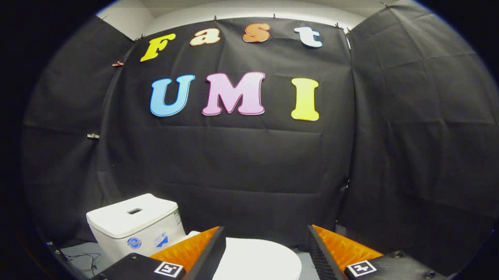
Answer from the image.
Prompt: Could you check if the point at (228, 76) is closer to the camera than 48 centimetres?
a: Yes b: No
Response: b: No

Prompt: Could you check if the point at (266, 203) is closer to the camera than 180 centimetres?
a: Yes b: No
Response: a: Yes

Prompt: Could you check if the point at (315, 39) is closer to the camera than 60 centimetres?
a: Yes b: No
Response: b: No

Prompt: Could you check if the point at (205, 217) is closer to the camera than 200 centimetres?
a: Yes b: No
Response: a: Yes

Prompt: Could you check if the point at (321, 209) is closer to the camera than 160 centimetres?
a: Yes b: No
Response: a: Yes

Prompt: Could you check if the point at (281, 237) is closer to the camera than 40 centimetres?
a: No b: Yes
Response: a: No

